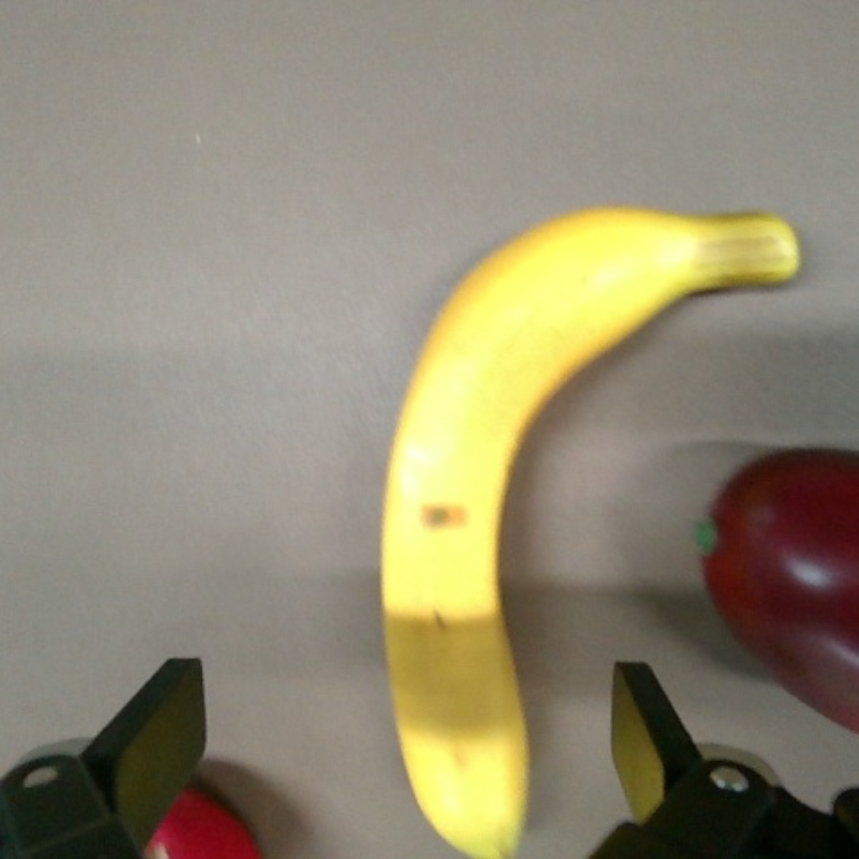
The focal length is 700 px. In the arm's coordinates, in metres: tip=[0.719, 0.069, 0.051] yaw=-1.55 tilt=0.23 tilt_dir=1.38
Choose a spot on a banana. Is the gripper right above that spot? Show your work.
Banana: pixel (575, 285)
Spot straight below the gripper: (425, 674)
Error right in the picture ~ 0.039 m
Error up in the picture ~ 0.098 m
Picture right, in the arm's axes = (cos(yaw), sin(yaw)) = (cos(-1.55), sin(-1.55)) = (0.021, -1.000)
Picture up, in the arm's axes = (-sin(yaw), cos(yaw)) = (1.000, 0.021)
Move = error right * picture right + error up * picture up = 0.039 * (0.021, -1.000) + 0.098 * (1.000, 0.021) = (0.099, -0.037) m
New position = tip + move = (0.719, 0.069) + (0.099, -0.037) = (0.818, 0.032) m
Distance to move = sqrt(0.099**2 + (-0.037)**2) = 0.106 m
Lined up (within 0.02 m)? 0.106 >= 0.02, so no
